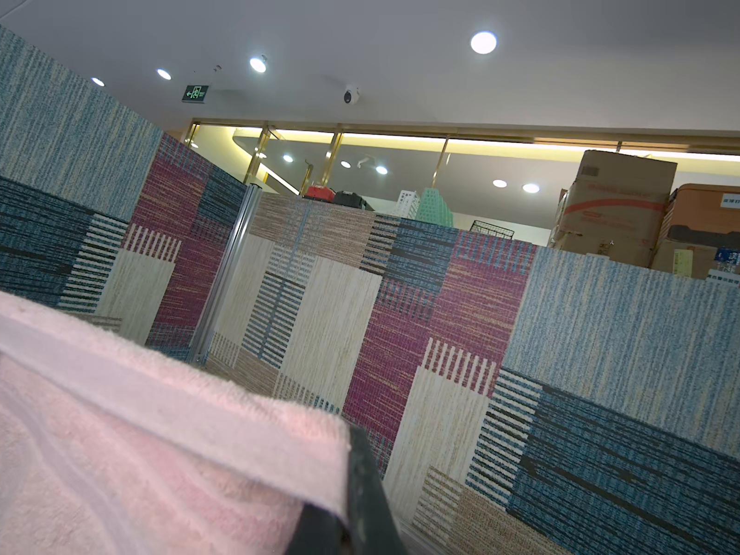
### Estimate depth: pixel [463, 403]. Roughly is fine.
About 0.61 meters.

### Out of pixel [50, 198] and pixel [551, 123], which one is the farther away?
Pixel [551, 123].

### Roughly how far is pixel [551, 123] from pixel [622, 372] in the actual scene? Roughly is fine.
About 1.84 meters.

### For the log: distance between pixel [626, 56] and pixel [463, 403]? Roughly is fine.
About 1.64 meters.

